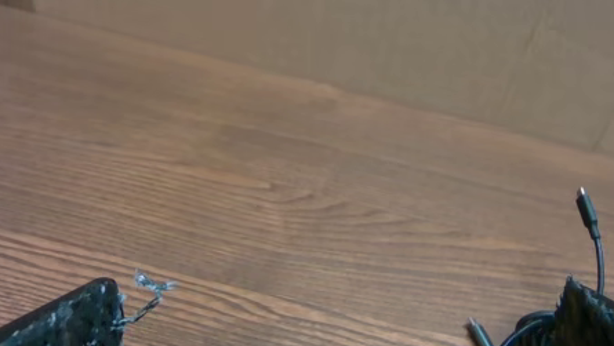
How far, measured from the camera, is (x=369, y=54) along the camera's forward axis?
0.584m

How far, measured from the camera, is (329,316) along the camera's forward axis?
0.983 ft

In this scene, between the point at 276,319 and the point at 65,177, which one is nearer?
the point at 276,319

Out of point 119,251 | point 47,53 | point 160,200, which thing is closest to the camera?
point 119,251

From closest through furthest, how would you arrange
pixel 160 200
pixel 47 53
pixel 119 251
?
1. pixel 119 251
2. pixel 160 200
3. pixel 47 53

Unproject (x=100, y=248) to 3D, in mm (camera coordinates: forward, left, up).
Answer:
(318, 139, -51)

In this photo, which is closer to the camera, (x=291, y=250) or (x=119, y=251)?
(x=119, y=251)

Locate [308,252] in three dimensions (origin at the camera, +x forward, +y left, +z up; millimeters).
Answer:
(344, -2, -60)

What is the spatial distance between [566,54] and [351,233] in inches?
15.38

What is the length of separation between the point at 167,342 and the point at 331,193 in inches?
7.52

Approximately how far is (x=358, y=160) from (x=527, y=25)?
0.938ft

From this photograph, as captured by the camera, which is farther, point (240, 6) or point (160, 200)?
point (240, 6)

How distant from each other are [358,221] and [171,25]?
16.05 inches

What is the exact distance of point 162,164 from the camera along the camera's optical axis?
0.407 metres

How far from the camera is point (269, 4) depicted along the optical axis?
0.575 meters

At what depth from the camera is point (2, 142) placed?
396 millimetres

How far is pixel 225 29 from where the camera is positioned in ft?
1.987

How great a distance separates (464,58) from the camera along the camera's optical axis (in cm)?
56.2

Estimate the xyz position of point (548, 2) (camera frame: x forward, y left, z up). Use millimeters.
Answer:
(506, -293, 207)

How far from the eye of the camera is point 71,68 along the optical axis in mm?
526

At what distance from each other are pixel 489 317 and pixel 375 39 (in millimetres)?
380

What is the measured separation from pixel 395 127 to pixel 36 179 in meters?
0.367

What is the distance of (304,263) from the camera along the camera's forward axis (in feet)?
1.096
